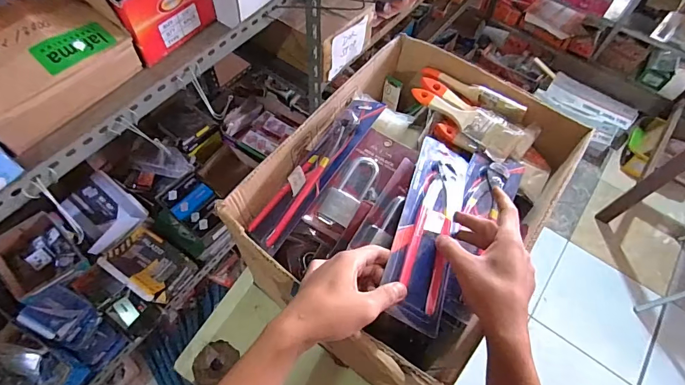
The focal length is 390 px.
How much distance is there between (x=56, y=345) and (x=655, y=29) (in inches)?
107.29

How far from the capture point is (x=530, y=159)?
627 mm

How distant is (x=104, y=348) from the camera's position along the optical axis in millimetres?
866

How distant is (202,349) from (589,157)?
196.0cm

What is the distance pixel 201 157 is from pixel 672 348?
5.919 feet

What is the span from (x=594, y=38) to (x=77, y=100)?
2244mm

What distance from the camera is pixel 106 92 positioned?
22.40 inches

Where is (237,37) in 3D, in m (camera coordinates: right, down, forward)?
(-0.176, -0.259, 0.648)

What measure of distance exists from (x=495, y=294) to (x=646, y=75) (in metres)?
2.20

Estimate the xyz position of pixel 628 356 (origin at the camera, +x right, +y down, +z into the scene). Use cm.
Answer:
(105.4, 60.4, 142.5)

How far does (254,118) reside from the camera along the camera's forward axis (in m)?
1.22

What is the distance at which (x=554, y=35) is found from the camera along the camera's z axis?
2.08 meters

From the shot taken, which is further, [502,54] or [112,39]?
[502,54]

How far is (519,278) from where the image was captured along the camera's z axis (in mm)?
393

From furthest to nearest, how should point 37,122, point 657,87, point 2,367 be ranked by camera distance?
point 657,87
point 2,367
point 37,122

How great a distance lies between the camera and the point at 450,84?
0.66 metres

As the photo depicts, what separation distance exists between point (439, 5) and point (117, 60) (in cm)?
143.0

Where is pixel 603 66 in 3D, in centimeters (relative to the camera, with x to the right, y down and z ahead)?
(134.8, -65.0, 199.8)

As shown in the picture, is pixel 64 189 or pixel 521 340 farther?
pixel 64 189

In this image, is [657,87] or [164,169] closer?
[164,169]

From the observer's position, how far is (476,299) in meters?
0.38

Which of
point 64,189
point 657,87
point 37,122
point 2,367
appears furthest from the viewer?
point 657,87

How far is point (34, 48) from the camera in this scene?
1.586 feet
